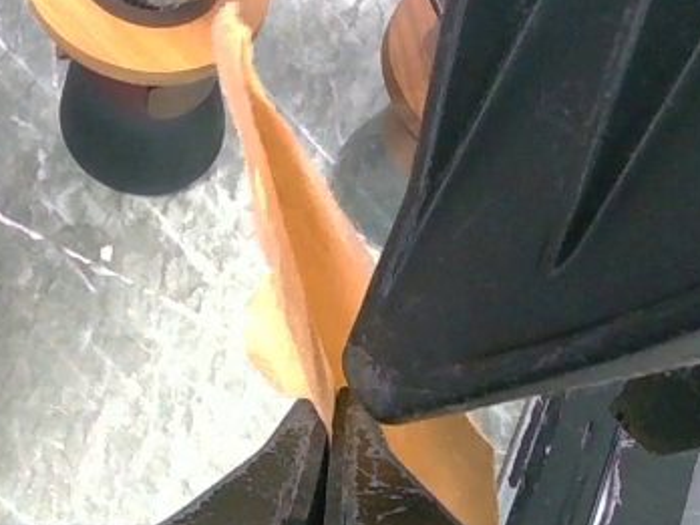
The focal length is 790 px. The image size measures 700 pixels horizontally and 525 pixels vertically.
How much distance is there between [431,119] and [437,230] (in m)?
0.013

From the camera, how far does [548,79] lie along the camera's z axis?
8.6 centimetres

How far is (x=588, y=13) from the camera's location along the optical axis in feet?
0.272

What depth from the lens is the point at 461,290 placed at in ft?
0.300

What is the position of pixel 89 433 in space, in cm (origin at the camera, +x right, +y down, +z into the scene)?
(-13.3, 8.8, 40.2)

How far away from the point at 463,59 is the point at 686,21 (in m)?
0.026

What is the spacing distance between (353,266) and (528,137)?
0.059 meters

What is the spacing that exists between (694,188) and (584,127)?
1.4cm

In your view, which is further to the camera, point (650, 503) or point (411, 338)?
point (650, 503)

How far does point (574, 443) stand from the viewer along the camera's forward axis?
18.41 inches

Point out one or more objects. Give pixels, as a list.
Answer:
- coffee filter (302, 254)

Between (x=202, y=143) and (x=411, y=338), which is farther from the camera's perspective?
(x=202, y=143)

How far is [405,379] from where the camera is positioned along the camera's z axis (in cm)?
9.7

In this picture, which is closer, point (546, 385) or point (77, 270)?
point (546, 385)

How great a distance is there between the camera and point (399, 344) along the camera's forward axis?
0.325 ft

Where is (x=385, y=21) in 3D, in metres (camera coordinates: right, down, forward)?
(0.024, -0.159, 0.530)

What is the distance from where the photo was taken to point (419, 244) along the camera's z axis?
0.099m

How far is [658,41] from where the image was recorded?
0.070 metres
